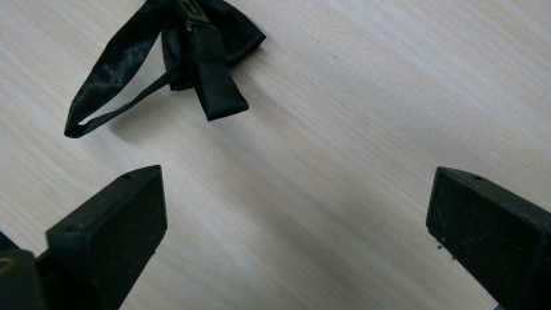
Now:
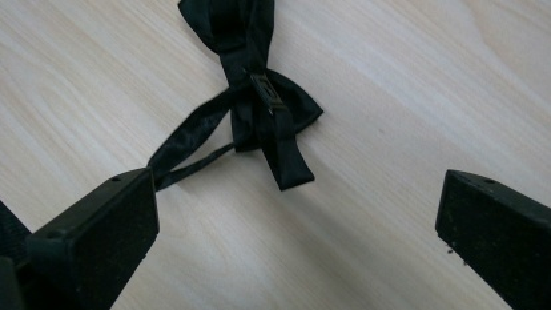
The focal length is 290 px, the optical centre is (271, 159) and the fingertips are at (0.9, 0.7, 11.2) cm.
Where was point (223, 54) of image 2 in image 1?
out of view
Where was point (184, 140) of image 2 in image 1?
[108, 78]
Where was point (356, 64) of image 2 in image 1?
out of view
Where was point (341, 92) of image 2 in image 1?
[287, 15]
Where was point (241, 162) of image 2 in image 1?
[180, 103]
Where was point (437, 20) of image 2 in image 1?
out of view
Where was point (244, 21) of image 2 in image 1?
out of view
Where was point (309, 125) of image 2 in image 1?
[251, 54]
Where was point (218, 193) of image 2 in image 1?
[158, 139]
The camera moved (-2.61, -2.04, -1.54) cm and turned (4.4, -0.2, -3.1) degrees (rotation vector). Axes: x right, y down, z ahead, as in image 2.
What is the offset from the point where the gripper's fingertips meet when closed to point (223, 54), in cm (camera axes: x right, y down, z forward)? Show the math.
In image 1: out of view, so can't triangulate
Depth ≈ 15.1 cm
Right of the camera = (x - centre x) · depth / focal length = (223 - 271) · 15.1 / 290 = -2.5 cm
Down from the camera = (y - centre y) · depth / focal length = (54 - 159) · 15.1 / 290 = -5.5 cm
Offset = (right, down, depth) - fingertips = (-2.5, -5.5, 15.1) - (0.9, 0.7, 11.2) = (-3.4, -6.2, 3.9) cm
Between the fingers? no
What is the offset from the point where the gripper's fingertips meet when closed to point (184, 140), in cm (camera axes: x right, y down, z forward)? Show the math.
In image 1: (108, 78)
Lens distortion: small
With the camera's turn undone = (108, 78) rotated by (-4.4, 0.2, 3.1) degrees = (116, 93)
Parallax in x = 116 - 184 = -68 px
Pixels from centre = 116 - 271 = -155 px
Depth = (focal length · move right - pixels from centre · move ahead) / parallax = (290 · (-2.61) - (-155) · (-1.54)) / (-68) = (-756.9 - 238.7) / (-68) = -995.6 / (-68) = 14.6 cm
Right of the camera = (x - centre x) · depth / focal length = (184 - 271) · 14.6 / 290 = -4.4 cm
Down from the camera = (y - centre y) · depth / focal length = (140 - 159) · 14.6 / 290 = -1.0 cm
Offset = (right, down, depth) - fingertips = (-4.4, -1.0, 14.6) - (0.9, 0.7, 11.2) = (-5.3, -1.7, 3.4) cm
Between the fingers? no
